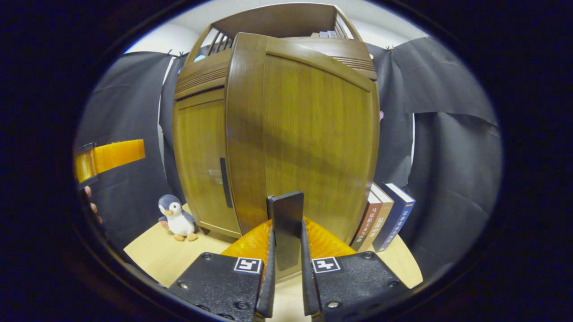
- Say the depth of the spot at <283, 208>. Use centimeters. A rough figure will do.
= 12
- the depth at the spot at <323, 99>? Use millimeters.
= 161
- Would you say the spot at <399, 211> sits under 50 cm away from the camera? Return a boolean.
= true
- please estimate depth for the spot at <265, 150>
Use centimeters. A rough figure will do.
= 14
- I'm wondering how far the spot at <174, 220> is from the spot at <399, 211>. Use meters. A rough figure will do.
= 0.81
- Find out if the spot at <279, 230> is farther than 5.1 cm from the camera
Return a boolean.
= true
